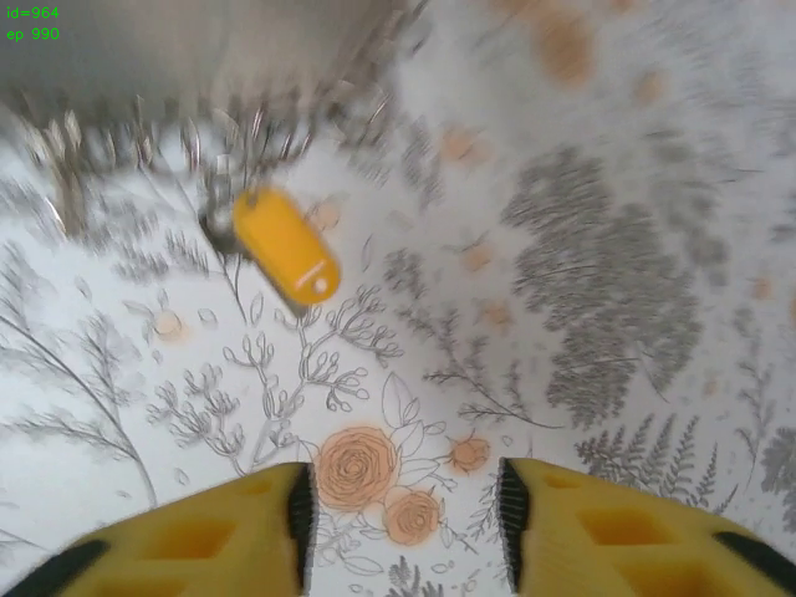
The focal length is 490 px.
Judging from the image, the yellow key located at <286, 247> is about fifty millimetres long.
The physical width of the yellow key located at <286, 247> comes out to twenty-four millimetres.
